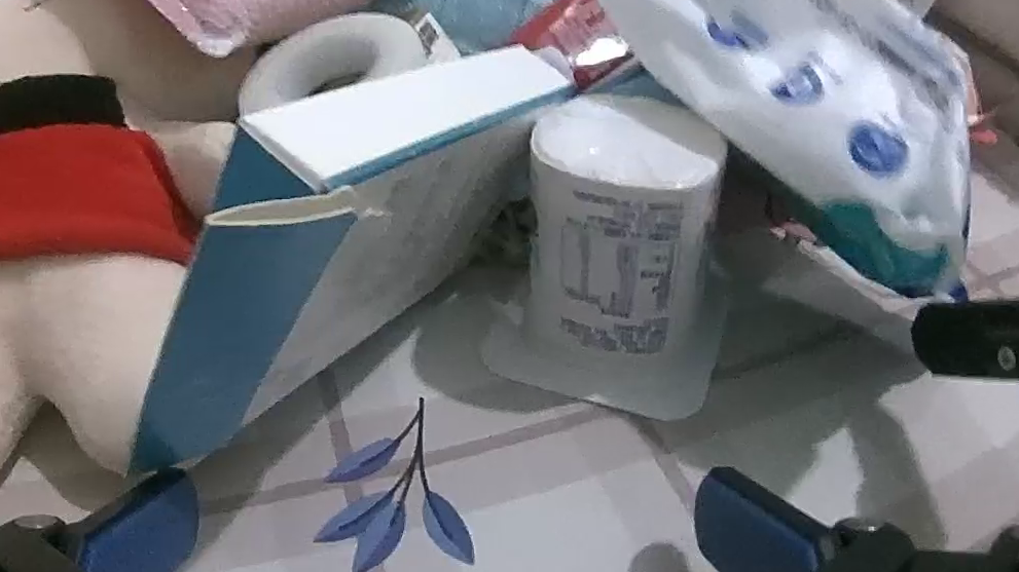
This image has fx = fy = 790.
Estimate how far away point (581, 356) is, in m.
0.186
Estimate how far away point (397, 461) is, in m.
0.175
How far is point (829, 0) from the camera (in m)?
0.166
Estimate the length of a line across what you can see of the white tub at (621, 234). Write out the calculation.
Real size ~ 7.3 cm
Edges: (588, 399), (659, 101)
Size in the image = sqrt((659 - 588)**2 + (399 - 101)**2) = 306 px
